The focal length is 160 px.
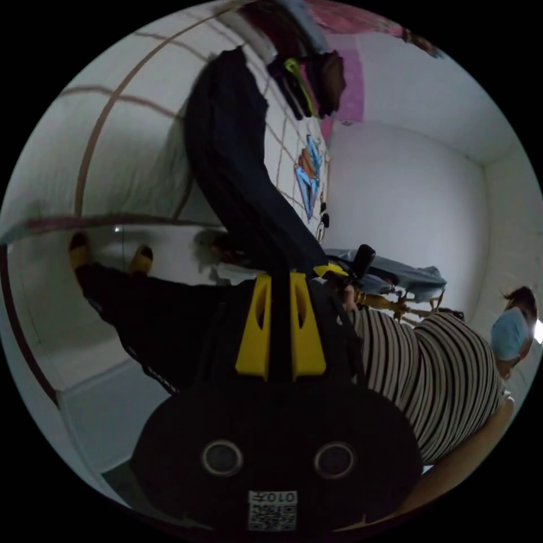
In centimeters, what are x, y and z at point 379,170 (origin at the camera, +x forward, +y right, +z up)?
(138.9, 127.7, 127.4)

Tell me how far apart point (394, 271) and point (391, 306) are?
400 mm

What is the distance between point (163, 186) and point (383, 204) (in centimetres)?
204.4

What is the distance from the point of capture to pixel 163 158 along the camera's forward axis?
168mm

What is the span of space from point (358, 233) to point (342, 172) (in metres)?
0.762

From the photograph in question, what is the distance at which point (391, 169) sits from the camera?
1330 millimetres

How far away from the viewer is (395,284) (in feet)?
2.771

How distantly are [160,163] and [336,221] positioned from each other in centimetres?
184.3

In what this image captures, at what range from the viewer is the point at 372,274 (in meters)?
0.831

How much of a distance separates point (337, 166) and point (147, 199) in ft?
6.802

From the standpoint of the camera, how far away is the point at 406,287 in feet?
2.904

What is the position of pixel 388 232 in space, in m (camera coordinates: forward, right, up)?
(1.500, 1.317, 0.512)

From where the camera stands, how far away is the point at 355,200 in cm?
157.4

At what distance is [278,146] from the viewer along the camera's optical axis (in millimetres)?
494

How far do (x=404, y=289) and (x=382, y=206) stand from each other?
105.2cm

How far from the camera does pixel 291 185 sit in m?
0.688

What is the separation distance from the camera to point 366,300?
0.987 m

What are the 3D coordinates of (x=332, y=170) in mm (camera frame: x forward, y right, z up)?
(1584, 710, 1279)
